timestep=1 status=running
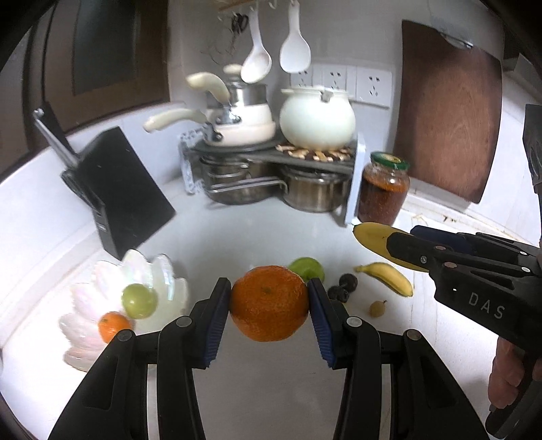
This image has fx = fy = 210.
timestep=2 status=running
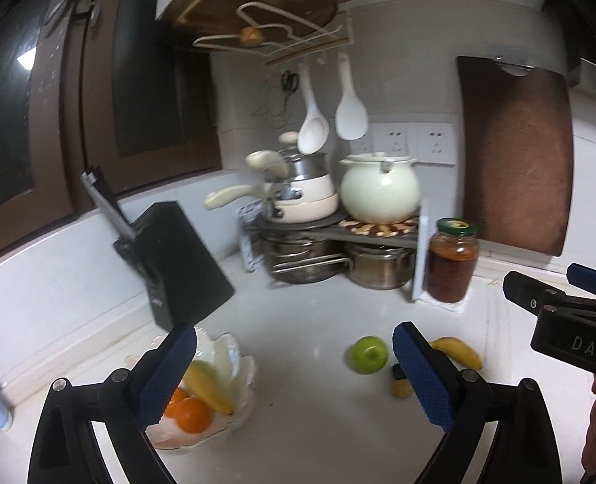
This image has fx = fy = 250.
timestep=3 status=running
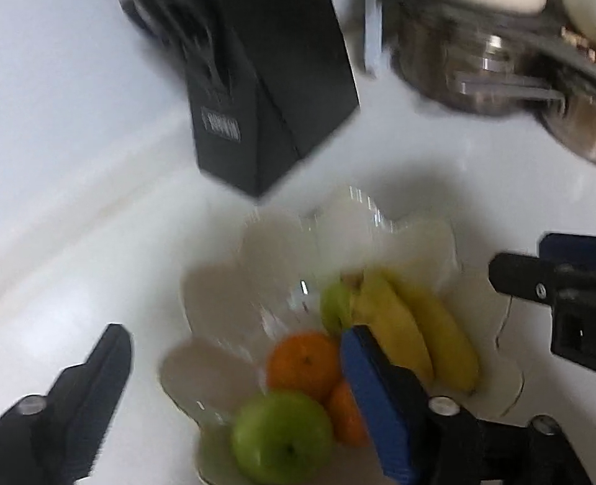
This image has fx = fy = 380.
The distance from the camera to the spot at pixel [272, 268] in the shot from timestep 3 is 24.8 cm.
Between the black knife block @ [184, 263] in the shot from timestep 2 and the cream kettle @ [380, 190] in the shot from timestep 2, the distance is 36.1 cm.
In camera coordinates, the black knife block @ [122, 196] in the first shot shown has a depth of 29.2 cm.
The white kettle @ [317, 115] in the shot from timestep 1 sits 32.4 cm from the camera.
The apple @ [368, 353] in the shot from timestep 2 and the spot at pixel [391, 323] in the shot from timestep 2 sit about 12.2 cm from each other.
